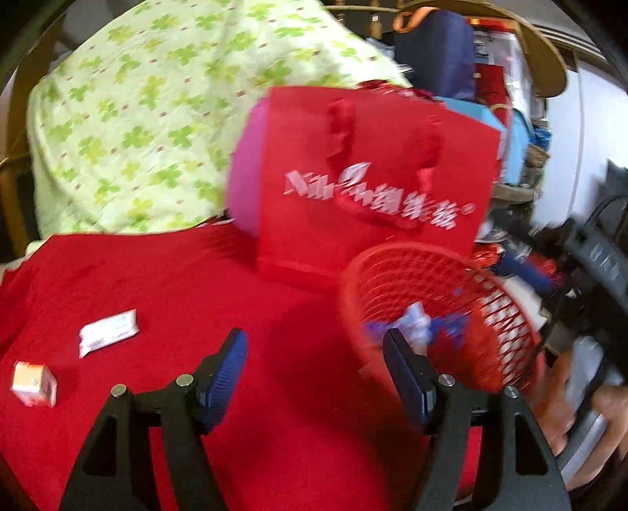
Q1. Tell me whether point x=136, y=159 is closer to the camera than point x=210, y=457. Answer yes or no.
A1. No.

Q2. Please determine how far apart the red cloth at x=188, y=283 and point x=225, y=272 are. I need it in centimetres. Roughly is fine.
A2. 7 centimeters

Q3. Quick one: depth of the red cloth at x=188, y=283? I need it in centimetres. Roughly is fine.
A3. That's 41 centimeters.

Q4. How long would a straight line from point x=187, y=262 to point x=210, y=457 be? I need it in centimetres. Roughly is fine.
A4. It comes to 39 centimeters.

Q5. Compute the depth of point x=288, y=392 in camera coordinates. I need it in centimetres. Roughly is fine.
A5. That's 26 centimeters.

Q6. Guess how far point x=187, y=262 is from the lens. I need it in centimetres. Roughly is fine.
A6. 47 centimeters.

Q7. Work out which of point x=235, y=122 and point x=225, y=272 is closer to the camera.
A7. Looks like point x=225, y=272.

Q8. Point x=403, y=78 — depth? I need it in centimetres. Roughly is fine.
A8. 48 centimeters from the camera.

